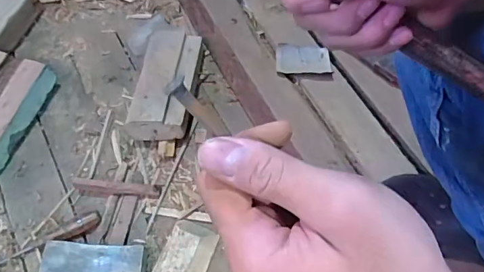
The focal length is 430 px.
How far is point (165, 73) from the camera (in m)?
0.839
